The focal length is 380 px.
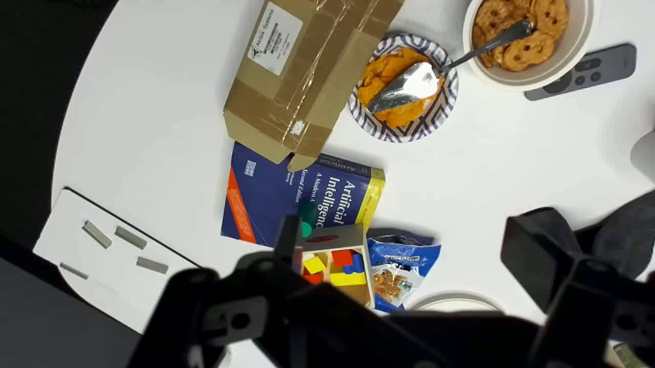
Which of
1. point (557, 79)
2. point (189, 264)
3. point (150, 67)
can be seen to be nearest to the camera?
point (557, 79)

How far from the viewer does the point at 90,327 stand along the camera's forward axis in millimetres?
1654

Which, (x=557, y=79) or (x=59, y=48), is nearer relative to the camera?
(x=557, y=79)

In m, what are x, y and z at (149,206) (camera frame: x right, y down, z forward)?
(-0.335, 0.039, 0.697)

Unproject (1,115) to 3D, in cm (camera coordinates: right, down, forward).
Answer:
(-136.2, -29.0, 155.8)

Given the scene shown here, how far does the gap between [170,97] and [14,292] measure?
161.1 centimetres

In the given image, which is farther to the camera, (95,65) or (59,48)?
(59,48)

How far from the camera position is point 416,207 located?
636 mm

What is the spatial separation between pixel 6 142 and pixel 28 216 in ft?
1.277

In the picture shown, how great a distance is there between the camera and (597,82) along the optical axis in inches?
20.33

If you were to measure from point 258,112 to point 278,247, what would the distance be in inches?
17.05

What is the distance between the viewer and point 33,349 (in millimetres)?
1481

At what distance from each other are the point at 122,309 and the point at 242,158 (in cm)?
51.6

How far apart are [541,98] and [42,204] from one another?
2.066m

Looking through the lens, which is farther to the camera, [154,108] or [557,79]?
[154,108]

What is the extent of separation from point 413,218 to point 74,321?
1.687 meters

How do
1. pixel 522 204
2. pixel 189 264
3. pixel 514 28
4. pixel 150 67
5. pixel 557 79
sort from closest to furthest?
pixel 514 28
pixel 557 79
pixel 150 67
pixel 522 204
pixel 189 264

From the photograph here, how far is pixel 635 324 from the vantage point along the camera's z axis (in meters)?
0.113

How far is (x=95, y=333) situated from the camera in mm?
1646

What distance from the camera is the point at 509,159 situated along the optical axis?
582 mm

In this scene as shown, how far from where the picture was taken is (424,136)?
0.578 metres

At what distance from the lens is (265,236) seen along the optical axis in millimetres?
654

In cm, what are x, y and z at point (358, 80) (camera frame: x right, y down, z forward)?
(4.1, -14.9, 53.3)
